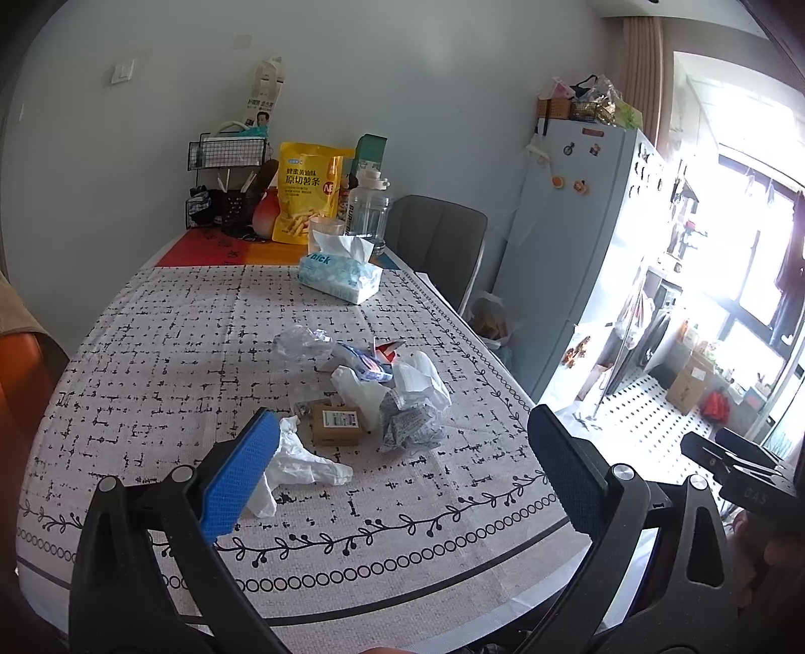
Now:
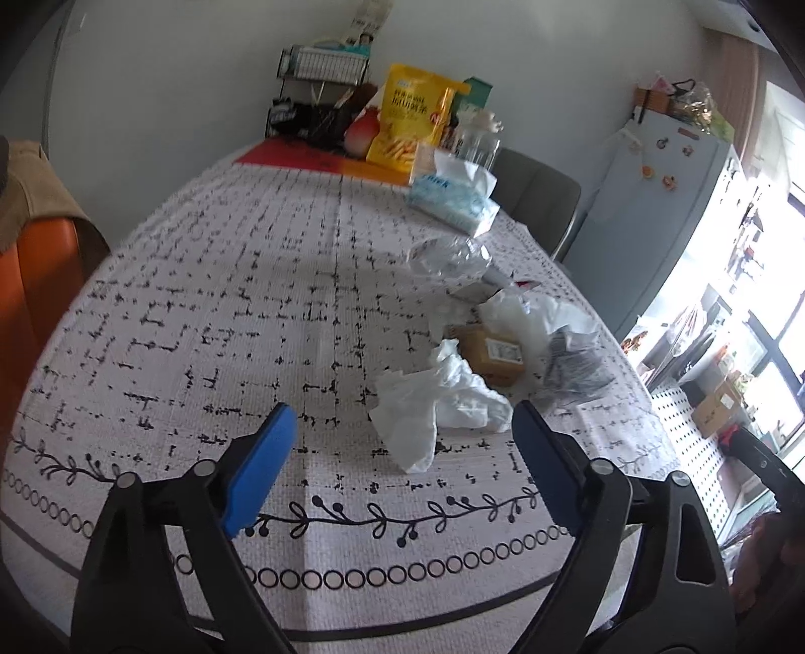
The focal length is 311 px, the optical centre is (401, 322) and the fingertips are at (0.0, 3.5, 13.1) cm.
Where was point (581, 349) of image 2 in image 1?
[411, 406]
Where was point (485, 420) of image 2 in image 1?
[312, 477]
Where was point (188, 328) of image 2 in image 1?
[123, 425]
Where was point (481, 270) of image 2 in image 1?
[330, 349]
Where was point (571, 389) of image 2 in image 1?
[412, 441]
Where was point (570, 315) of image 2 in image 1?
[406, 375]
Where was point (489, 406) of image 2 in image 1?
[314, 467]
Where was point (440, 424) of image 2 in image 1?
[279, 482]
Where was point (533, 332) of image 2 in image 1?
[369, 398]
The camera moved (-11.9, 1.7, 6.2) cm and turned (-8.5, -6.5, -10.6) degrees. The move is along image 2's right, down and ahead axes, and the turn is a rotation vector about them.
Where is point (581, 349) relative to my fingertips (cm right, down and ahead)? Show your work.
Same point in image 1: (411, 406)
Lens distortion: too large to triangulate
Depth by eye: about 23.0 cm
Right of the camera: about 15.1 cm
Down from the camera: about 2.2 cm
From the fingertips = (right, down, depth) - fingertips = (15.1, 2.2, 23.0) - (0.0, 3.5, 13.1) = (15.1, -1.3, 9.9) cm
Between the fingers? no
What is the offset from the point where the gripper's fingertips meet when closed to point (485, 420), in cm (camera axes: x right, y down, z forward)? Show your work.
Same point in image 1: (312, 477)
Lens distortion: too large to triangulate
Depth by eye: about 18.7 cm
Right of the camera: about 5.4 cm
Down from the camera: about 6.3 cm
From the fingertips = (right, down, depth) - fingertips = (5.4, 6.3, 18.7) - (0.0, 3.5, 13.1) = (5.4, 2.8, 5.6) cm
Between the fingers? no
